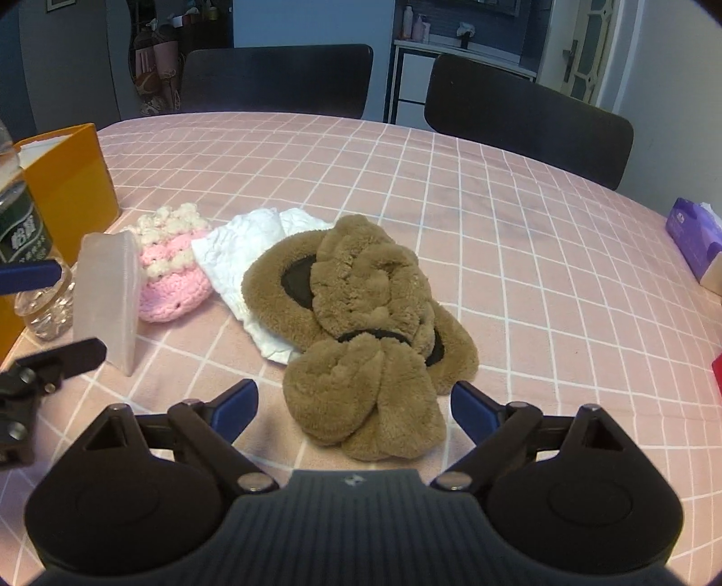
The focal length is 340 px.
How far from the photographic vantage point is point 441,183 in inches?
13.72

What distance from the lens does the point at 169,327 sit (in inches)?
7.87

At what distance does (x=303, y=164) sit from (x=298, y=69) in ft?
0.97

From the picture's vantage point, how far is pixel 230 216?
284mm

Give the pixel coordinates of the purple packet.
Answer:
(692, 235)

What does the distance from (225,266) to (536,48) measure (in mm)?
1929

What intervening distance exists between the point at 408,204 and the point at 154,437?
29.1 centimetres

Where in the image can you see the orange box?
(67, 180)

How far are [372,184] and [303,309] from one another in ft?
0.68

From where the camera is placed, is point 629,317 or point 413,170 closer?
point 629,317

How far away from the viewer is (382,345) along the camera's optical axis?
5.75 inches

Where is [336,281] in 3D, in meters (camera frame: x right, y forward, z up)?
(-0.012, 0.167, 0.011)

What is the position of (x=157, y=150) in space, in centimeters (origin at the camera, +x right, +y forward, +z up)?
(-30.3, 39.7, 22.7)

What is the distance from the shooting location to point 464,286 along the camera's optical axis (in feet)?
0.80

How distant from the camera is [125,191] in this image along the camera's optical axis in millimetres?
321

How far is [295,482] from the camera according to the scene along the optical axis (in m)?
0.05

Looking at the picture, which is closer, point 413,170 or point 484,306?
point 484,306

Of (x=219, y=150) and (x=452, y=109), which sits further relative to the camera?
(x=452, y=109)

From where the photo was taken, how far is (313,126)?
1.453ft
